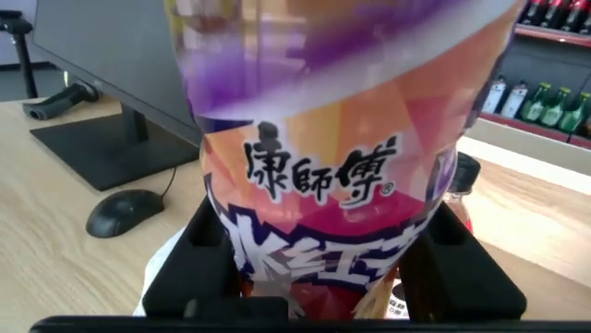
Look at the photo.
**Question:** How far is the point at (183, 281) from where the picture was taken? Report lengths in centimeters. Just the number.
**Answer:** 7.2

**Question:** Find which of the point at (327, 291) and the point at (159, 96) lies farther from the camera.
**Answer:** point at (159, 96)

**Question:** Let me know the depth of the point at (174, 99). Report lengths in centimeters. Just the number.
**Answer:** 36.2

